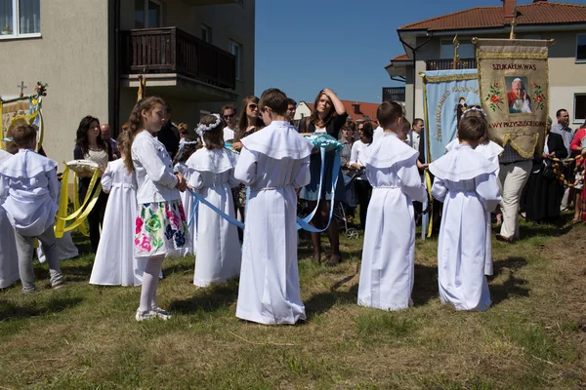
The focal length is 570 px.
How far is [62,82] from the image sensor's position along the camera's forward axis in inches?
607

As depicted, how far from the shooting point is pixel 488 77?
8508mm

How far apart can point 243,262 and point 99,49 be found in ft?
39.5

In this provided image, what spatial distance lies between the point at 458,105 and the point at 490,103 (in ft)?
2.51

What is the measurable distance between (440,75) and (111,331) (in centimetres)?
665

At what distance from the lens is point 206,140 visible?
6484mm

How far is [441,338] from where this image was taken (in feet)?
14.7

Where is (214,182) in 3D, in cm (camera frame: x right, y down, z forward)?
(-91, -14, 655)

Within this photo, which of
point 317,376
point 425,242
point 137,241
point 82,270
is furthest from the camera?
point 425,242

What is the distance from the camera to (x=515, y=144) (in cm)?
841

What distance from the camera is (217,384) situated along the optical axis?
372 centimetres

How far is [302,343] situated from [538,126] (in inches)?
235

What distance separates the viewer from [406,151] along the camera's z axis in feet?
16.9

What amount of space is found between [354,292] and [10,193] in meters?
3.93

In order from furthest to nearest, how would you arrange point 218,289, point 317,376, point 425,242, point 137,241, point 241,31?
point 241,31 → point 425,242 → point 218,289 → point 137,241 → point 317,376

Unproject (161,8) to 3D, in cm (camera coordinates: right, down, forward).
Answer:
(-418, -596, 1806)

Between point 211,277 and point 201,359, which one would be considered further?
point 211,277

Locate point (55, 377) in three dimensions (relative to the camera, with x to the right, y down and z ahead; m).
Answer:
(-1.64, 1.27, 3.92)

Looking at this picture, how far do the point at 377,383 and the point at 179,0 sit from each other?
17.1 m

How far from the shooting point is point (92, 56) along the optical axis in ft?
49.8

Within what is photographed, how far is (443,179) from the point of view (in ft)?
17.9

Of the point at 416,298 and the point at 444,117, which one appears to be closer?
the point at 416,298

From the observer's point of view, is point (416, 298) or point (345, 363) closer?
point (345, 363)
